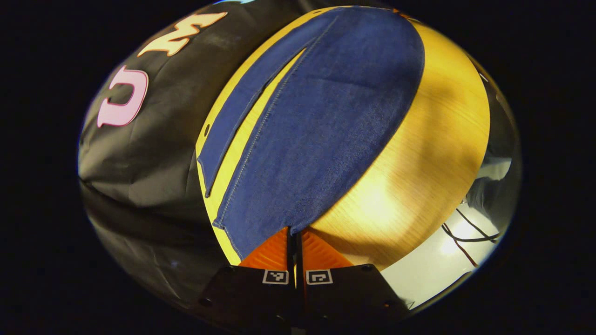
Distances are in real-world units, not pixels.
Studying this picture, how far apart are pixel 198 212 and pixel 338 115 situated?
839 millimetres

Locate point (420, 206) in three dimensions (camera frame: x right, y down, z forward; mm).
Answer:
(88, 29, 77)

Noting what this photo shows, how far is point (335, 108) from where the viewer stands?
135mm

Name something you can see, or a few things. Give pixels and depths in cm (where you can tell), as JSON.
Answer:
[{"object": "blue jeans", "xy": [321, 121], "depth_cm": 14.4}, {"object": "wooden desk", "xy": [433, 153]}]

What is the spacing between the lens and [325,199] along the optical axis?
0.416ft

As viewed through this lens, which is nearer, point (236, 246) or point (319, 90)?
point (319, 90)

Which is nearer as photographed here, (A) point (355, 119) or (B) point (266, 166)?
(A) point (355, 119)

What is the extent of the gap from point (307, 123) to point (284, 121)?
0.04 metres

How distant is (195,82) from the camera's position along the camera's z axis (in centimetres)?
38.7

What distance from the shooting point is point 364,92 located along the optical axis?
0.375 ft

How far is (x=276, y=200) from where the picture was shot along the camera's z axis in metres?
0.17

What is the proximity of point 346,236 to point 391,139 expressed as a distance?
0.10m

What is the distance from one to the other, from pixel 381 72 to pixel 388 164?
0.11 metres

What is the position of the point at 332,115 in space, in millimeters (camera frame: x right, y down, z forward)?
(34, -63, 137)

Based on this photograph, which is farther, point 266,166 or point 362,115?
point 266,166

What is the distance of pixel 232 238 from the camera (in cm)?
22.0

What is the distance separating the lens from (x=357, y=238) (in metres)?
0.10

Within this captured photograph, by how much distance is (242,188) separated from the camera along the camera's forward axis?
0.708 ft
